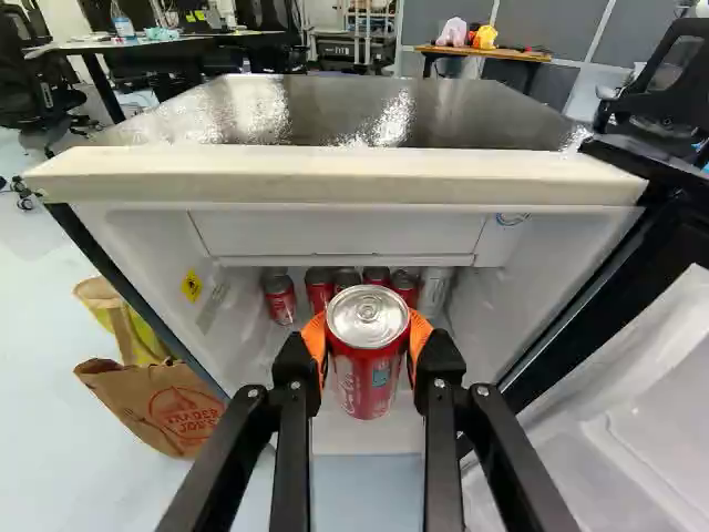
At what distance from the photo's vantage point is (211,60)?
5.190 feet

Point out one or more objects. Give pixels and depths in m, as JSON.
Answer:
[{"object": "red can", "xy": [366, 382], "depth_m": 0.189}]

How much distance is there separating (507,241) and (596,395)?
0.584 feet

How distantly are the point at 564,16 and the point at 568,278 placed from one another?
3.107m

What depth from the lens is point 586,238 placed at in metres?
0.231

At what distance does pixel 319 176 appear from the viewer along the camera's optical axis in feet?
0.571

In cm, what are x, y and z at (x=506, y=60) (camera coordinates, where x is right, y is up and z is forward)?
(124.9, 193.0, 232.0)

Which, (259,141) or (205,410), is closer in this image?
(259,141)

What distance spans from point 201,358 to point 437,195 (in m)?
0.342

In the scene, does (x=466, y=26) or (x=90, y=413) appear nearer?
(x=90, y=413)

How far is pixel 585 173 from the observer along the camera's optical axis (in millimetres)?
187

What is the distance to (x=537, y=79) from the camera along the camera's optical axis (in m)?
2.387

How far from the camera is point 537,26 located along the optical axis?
2.143m

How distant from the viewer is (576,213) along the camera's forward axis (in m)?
0.200

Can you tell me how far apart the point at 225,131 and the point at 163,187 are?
89 millimetres

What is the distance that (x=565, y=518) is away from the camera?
0.076m

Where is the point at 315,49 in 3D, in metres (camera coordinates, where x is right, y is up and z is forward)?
(-0.892, 3.979, 4.569)

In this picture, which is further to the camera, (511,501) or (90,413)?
(90,413)
